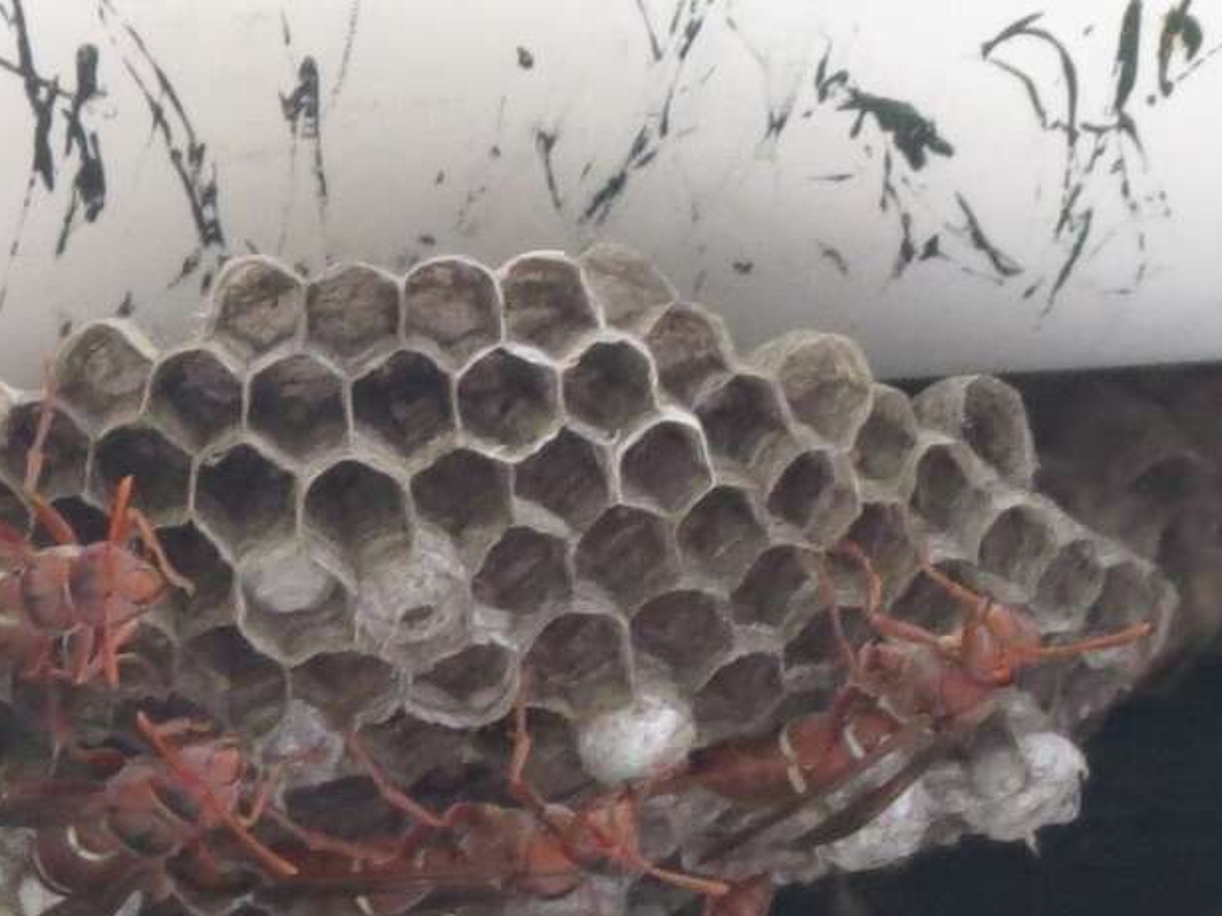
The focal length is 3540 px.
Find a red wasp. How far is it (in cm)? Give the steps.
Location: (883, 704)
Edge pixels: (706, 857), (1149, 622)
Apparent span = sqrt((1149 - 706)^2 + (857 - 622)^2) = 501 px
True span ≈ 2.7 cm
Distance from the camera = focal length * true span / apparent span = 3540 * 2.7 / 501 = 19.1 cm
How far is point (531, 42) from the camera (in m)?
0.18
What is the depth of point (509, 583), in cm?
18.8
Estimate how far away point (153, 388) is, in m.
0.18
